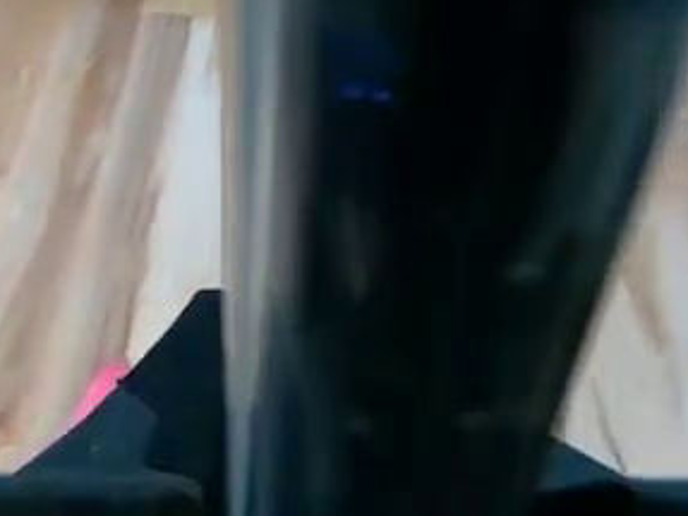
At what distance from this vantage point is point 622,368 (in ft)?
1.25

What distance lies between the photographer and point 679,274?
415 mm

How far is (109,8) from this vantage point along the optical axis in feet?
1.39

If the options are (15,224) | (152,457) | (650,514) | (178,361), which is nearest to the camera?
(650,514)

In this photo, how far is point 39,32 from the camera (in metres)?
0.41

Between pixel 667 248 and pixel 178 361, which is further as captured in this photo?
pixel 667 248

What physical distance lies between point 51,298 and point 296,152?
0.31m

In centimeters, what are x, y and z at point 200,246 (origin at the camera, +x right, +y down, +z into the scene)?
(-6.7, -0.5, 35.7)

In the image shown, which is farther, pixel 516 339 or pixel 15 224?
pixel 15 224

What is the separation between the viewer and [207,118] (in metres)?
0.39

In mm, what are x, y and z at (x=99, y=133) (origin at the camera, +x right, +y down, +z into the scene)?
(-124, -63, 379)

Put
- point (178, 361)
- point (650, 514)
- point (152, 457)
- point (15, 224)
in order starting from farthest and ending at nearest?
point (15, 224) → point (178, 361) → point (152, 457) → point (650, 514)

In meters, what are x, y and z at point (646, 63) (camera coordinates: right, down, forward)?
(0.017, -0.011, 0.047)

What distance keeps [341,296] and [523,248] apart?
0.01 m

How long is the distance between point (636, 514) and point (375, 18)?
2.7 cm

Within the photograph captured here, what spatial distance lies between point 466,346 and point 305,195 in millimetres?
14

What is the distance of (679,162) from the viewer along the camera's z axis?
443mm

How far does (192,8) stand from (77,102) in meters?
0.09

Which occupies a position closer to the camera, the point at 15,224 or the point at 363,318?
the point at 363,318

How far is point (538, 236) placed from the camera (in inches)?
1.96

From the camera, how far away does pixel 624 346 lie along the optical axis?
1.273ft

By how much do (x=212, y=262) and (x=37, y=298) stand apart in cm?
8.1

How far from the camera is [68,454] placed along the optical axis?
0.07m
